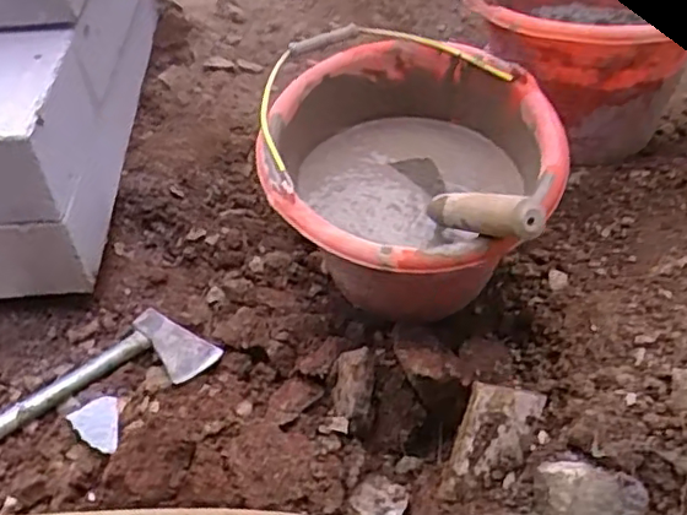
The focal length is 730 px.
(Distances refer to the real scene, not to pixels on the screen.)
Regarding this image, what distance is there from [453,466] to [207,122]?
53.5 cm

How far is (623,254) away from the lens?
760 millimetres

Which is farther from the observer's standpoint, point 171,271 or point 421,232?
point 171,271

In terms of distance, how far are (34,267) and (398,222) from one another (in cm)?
36.6

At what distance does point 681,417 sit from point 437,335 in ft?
0.84

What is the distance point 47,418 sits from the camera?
672mm

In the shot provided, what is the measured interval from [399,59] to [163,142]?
12.45 inches

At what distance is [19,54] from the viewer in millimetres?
686

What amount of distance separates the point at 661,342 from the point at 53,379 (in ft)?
1.87

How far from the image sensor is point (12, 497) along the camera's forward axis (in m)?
0.62

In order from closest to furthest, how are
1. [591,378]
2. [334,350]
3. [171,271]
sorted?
1. [591,378]
2. [334,350]
3. [171,271]

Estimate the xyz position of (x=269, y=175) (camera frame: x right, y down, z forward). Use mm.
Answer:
(-65, -72, 644)

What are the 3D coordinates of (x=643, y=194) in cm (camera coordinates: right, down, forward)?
(31.7, -6.7, 77.7)

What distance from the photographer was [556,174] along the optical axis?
0.64m

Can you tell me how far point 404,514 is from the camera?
0.67 metres

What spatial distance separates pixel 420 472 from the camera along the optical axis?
0.68 metres

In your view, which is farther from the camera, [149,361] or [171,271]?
[171,271]

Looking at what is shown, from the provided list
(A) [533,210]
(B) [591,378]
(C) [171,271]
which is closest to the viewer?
(A) [533,210]

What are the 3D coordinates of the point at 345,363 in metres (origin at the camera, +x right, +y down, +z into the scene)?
(0.002, 0.098, 0.675)

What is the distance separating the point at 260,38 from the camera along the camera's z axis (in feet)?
3.37

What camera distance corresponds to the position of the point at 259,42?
1.02 metres

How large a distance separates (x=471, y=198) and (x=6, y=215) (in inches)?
16.33

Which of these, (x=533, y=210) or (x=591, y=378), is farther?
(x=591, y=378)
